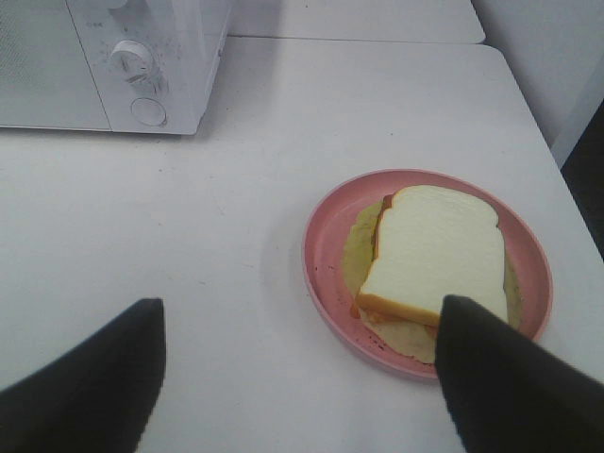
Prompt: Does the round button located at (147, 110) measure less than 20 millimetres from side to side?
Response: nope

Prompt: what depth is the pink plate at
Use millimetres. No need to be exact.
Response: 440 millimetres

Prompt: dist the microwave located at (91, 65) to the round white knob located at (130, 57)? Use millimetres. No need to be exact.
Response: 55 millimetres

